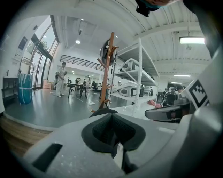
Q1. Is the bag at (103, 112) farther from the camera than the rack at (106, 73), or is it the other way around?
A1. the rack

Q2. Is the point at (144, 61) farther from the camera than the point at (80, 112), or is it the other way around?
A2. the point at (80, 112)

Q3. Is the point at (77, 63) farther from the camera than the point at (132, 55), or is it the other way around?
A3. the point at (77, 63)

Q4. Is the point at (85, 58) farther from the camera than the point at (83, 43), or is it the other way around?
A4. the point at (85, 58)

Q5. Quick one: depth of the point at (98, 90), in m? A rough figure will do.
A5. around 5.6 meters

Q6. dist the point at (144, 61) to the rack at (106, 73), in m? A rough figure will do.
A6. around 1.1 meters

